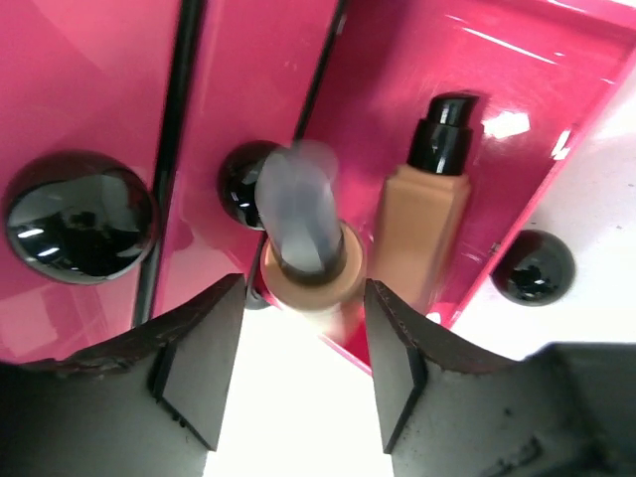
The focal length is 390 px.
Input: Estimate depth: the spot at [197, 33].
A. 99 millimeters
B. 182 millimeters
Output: A. 99 millimeters
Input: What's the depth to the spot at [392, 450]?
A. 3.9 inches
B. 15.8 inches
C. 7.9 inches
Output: A. 3.9 inches
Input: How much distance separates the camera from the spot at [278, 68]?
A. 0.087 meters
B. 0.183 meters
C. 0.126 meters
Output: C. 0.126 meters
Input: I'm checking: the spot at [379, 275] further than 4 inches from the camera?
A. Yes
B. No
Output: A. Yes
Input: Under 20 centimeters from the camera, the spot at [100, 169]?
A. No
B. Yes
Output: B. Yes
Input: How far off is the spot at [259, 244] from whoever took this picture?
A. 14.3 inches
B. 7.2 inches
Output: B. 7.2 inches
